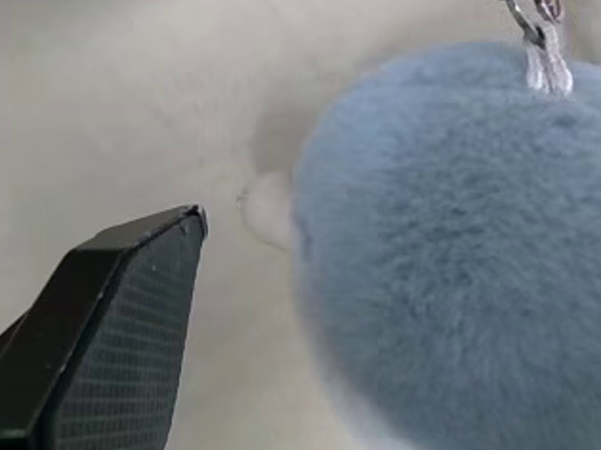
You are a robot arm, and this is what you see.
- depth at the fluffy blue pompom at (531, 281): 3.6 inches.
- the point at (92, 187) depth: 5.9 inches.
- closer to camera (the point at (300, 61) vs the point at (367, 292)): The point at (367, 292).
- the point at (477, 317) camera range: 3.6 inches.
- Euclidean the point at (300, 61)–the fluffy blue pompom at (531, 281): 2.9 inches.
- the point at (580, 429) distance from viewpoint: 3.5 inches.
